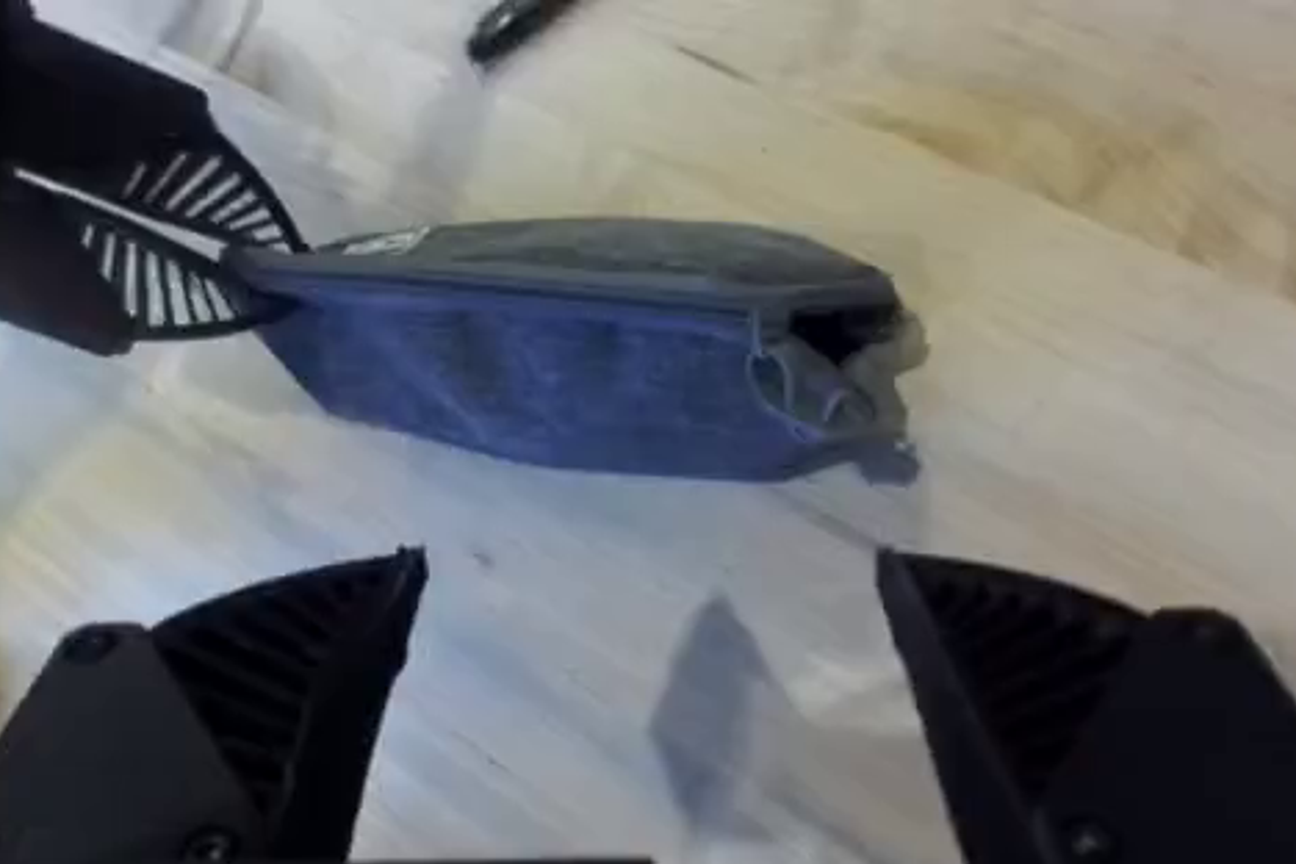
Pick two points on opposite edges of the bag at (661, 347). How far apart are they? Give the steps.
Actual size ≈ 22.5 cm
Edge pixels: (263, 326), (907, 361)
Size in pixels = √((907 − 263)² + (361 − 326)²) = 645 px
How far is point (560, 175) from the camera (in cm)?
40.4
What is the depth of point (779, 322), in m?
0.284
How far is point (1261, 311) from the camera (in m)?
0.324
